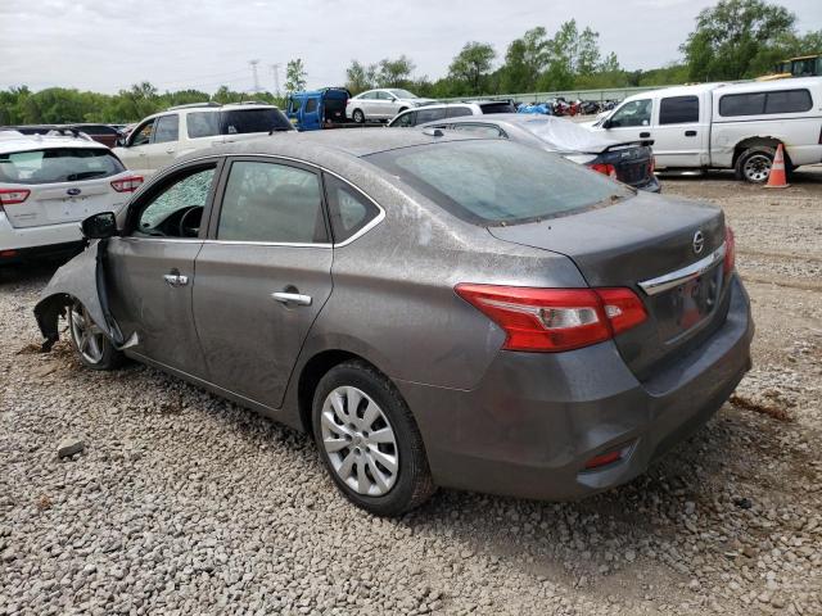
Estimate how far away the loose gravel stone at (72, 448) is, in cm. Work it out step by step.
Endpoints: (55, 451), (84, 445)
True span ≈ 16.5 cm
Span in pixels = √((84 - 55)² + (451 - 445)²) = 30 px
Focal length ≈ 640 px
Depth = focal length × true span / span in pixels = 640 × 16.5 / 30 = 352.0 cm
